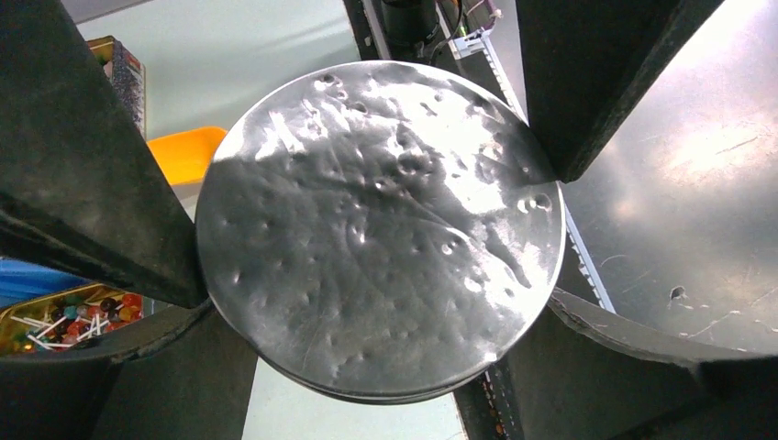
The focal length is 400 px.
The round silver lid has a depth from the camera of 0.087 metres.
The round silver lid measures 0.081 metres across.
